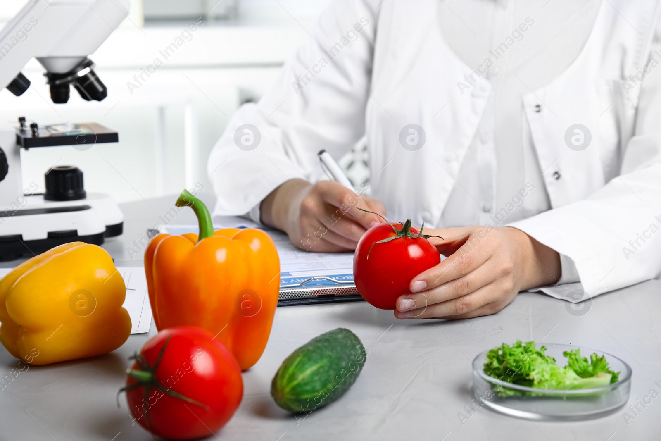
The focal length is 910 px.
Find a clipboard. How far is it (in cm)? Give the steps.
Position in the image: (319, 292)
Opposite edges: (279, 294), (357, 289)
Apparent size = sqrt((357 - 279)**2 + (294 - 289)**2) = 78 px
Real size ~ 6.7 cm
Distance from the camera = focal length * real size / apparent size = 910 * 6.7 / 78 = 78.2 cm
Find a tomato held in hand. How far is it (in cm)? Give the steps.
Position in the image: (391, 262)
Opposite edges: (362, 295), (424, 224)
Apparent size = sqrt((424 - 362)**2 + (295 - 224)**2) = 94 px
Real size ~ 7.5 cm
Distance from the camera = focal length * real size / apparent size = 910 * 7.5 / 94 = 72.6 cm
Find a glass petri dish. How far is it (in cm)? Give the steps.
Position in the image: (552, 397)
Opposite edges: (474, 392), (630, 391)
Apparent size = sqrt((630 - 474)**2 + (392 - 391)**2) = 156 px
Real size ~ 10.1 cm
Distance from the camera = focal length * real size / apparent size = 910 * 10.1 / 156 = 58.9 cm
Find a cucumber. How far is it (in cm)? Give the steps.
Position in the image: (319, 371)
Opposite edges: (276, 403), (360, 340)
Apparent size = sqrt((360 - 276)**2 + (403 - 340)**2) = 105 px
Real size ~ 6.7 cm
Distance from the camera = focal length * real size / apparent size = 910 * 6.7 / 105 = 58.1 cm
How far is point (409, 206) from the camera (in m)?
1.129
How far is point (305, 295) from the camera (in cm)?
78.2
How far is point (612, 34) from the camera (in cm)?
100.3
